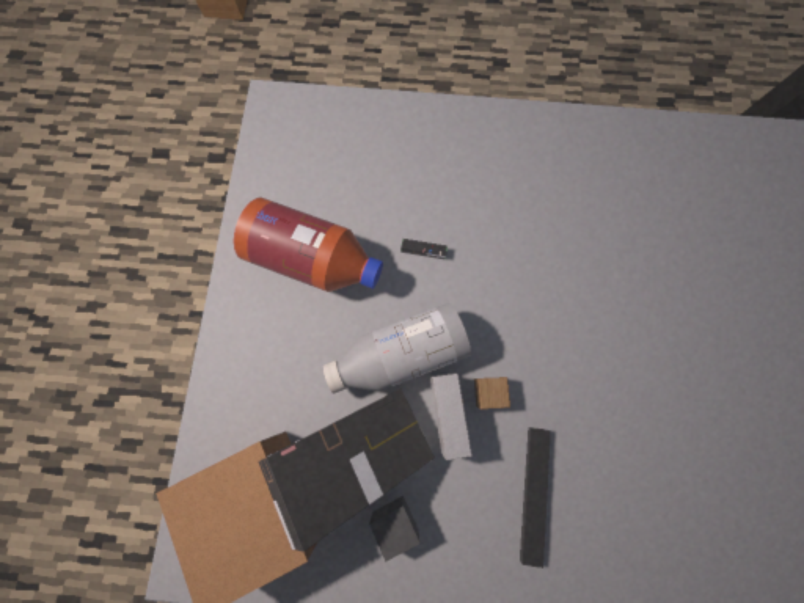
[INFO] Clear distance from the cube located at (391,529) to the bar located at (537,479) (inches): 4.0
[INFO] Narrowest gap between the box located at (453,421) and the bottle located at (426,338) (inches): 0.2
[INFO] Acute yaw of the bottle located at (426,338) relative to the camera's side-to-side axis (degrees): 21
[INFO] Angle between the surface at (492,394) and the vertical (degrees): 90
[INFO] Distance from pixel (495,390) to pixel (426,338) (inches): 3.6
